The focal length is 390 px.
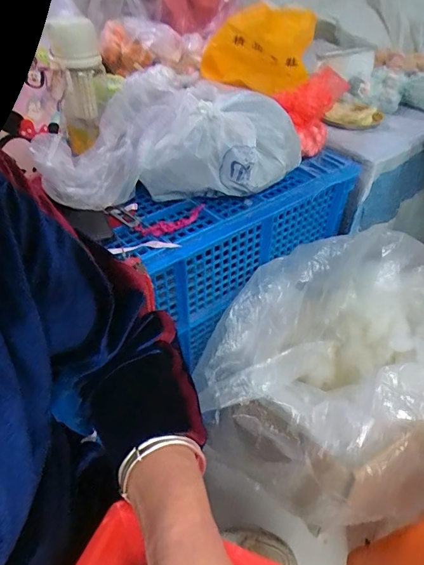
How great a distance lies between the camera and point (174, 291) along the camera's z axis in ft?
1.841

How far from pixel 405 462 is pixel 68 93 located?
0.762 meters

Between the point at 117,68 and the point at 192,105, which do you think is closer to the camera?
the point at 192,105

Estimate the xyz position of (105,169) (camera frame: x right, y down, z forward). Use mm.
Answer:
(-140, -148, 517)

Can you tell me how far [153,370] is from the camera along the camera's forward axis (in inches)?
14.20

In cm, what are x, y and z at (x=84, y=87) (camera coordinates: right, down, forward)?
(-19.9, -30.2, 61.3)

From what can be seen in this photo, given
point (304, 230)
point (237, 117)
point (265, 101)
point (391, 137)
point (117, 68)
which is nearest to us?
point (237, 117)

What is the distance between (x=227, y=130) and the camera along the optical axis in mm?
523

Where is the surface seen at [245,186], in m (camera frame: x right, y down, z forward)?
(0.047, -0.135, 0.558)

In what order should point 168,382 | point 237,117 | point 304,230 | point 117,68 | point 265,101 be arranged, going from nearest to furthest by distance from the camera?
point 168,382
point 237,117
point 265,101
point 304,230
point 117,68

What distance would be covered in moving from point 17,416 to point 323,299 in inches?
22.05

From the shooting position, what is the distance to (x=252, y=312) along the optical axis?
611mm

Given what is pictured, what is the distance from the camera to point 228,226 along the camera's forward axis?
577 millimetres

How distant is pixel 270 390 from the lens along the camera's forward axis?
603mm

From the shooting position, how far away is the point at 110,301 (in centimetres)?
33.8

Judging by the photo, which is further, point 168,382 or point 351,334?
point 351,334

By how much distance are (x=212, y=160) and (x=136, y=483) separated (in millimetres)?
398

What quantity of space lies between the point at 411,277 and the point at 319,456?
1.148 ft

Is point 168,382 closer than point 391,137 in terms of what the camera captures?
Yes

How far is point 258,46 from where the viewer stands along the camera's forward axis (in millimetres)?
725

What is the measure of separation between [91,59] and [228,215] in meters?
0.302

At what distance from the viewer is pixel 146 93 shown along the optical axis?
60.0 cm

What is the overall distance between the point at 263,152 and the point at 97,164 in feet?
0.745
